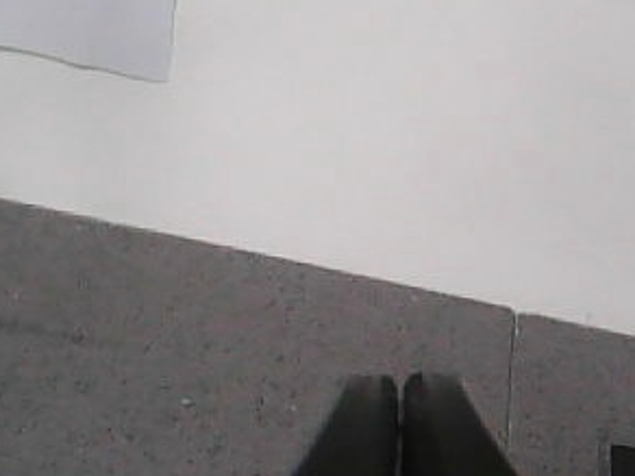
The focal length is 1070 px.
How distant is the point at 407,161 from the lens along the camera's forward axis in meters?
0.651

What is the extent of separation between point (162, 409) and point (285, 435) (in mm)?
68

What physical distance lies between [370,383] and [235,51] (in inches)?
21.13

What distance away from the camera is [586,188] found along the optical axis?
2.090 feet

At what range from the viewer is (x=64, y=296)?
0.660 m

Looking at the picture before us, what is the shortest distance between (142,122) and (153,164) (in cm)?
3.0

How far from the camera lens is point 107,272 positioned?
680mm

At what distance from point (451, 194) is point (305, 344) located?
0.127 meters

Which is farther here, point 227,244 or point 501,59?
point 227,244

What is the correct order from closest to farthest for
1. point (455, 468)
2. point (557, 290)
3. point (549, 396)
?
point (455, 468) → point (549, 396) → point (557, 290)

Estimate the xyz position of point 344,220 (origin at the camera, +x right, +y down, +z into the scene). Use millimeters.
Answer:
(17, -11, 687)

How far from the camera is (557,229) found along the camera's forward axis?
2.157 feet

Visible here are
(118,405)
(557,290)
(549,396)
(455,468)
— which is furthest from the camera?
(557,290)

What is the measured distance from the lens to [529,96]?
610 mm

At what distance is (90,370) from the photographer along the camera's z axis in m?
0.614

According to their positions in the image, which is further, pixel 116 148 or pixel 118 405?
pixel 116 148

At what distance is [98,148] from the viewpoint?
692 millimetres

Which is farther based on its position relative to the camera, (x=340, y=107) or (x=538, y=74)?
(x=340, y=107)

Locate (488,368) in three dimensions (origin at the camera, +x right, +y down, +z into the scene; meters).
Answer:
(0.103, 0.079, 0.649)

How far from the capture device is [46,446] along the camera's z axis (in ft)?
1.864

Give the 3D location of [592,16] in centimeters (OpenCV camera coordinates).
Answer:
(15.0, -12.1, 57.4)

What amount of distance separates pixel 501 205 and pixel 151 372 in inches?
9.02
